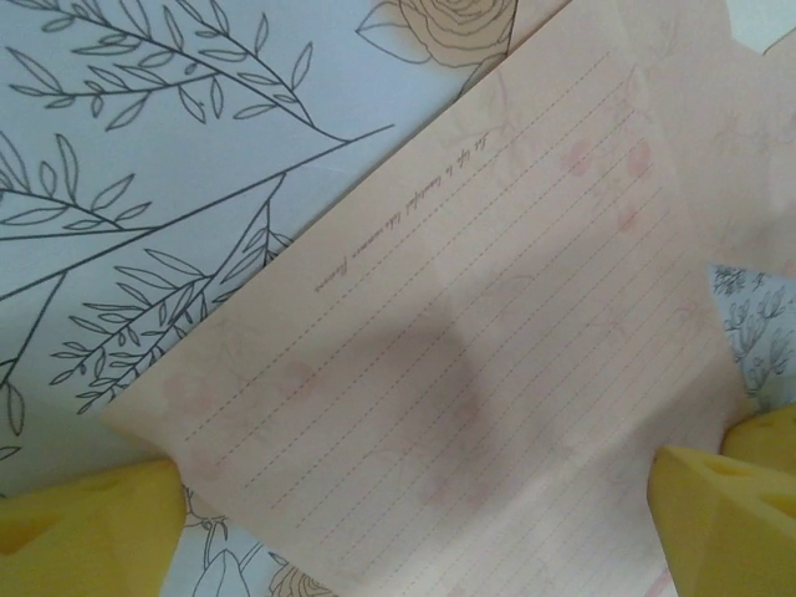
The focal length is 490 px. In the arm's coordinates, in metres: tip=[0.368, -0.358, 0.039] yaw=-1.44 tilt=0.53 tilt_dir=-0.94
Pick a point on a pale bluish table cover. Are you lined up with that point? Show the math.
Pale bluish table cover: at (180, 133)
Going straight down, the gripper lands at: (370, 433)
Gap right in the image ≈ -0.034 m
Gap up in the image ≈ 0.064 m
Image right, in the arm's axes = (cos(yaw), sin(yaw)) = (cos(-1.44), sin(-1.44)) = (0.130, -0.991)
Image up, in the arm's axes = (-sin(yaw), cos(yaw)) = (0.991, 0.130)
Move = gap right × image right + gap up × image up = -0.034 × (0.130, -0.991) + 0.064 × (0.991, 0.130) = (0.059, 0.042) m
Goal = tip + move = (0.368, -0.358) + (0.059, 0.042) = (0.427, -0.316) m
Length of the move = √(0.059² + 0.042²) = 0.072 m
Lined up (within 0.02 m)? 0.072 ≥ 0.02, so no
